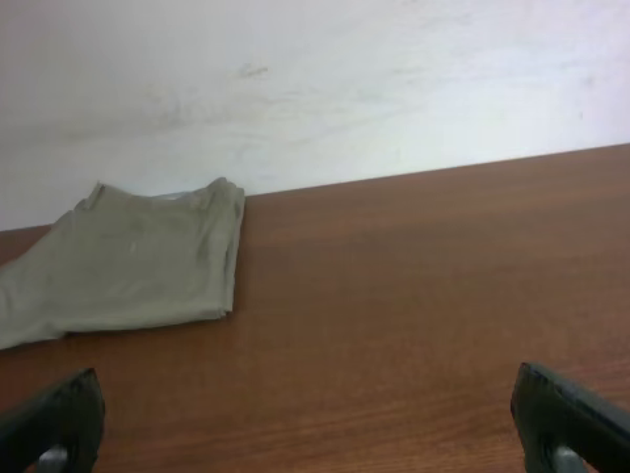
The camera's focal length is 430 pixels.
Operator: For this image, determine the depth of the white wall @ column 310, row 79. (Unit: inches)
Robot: 21.8 in
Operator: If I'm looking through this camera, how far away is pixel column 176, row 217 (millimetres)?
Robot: 525 mm
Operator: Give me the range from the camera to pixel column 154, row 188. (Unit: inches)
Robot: 24.3 in
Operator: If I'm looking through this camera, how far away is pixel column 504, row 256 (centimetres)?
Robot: 42.1 cm
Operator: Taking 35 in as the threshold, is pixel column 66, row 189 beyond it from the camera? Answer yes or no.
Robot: no
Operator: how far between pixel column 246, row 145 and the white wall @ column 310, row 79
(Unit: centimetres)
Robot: 12.5 cm
